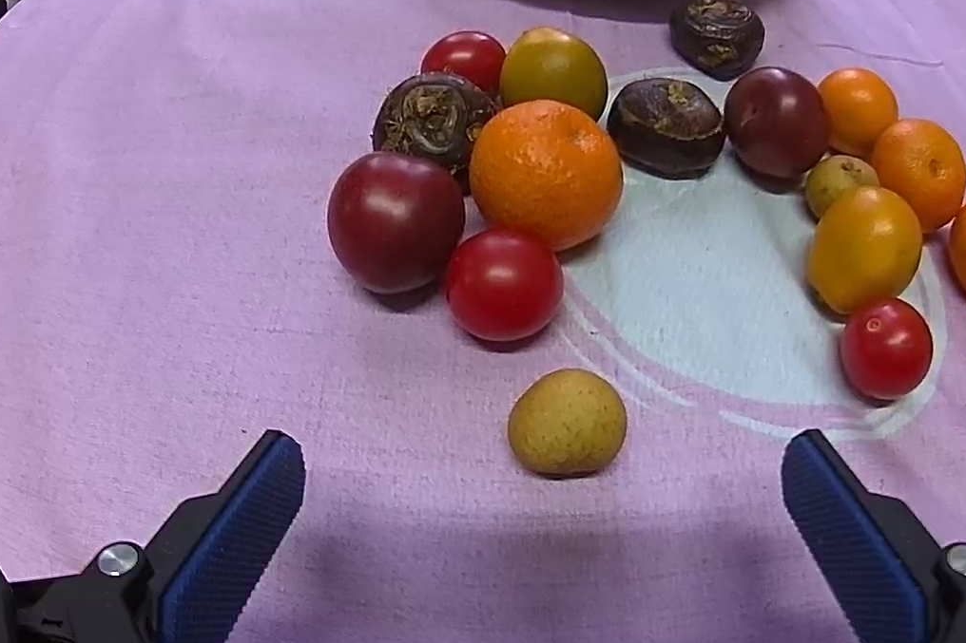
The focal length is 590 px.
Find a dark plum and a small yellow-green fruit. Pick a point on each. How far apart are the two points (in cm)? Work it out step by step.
Dark plum: pixel (396, 221), depth ≈ 14.6 cm
Small yellow-green fruit: pixel (568, 423), depth ≈ 13.0 cm
Gap across the image ≈ 6.4 cm
Depth gap = 14.6 - 13.0 = 1.6 cm
Distance = sqrt(gap across the image^2 + depth gap^2) = sqrt(6.4^2 + 1.6^2) = 6.6 cm
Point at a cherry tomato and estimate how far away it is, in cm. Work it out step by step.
Position in the image: (502, 285)
Opposite edges: (446, 270), (560, 304)
Size in the image = sqrt((560 - 446)^2 + (304 - 270)^2) = 119 px
True size ≈ 3.1 cm
Depth = focal length * true size / size in the image = 590 * 3.1 / 119 = 15.4 cm
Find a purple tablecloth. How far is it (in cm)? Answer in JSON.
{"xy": [74, 238], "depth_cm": 17.0}
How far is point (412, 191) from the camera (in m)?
0.149
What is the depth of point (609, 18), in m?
0.262
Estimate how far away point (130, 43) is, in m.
0.238
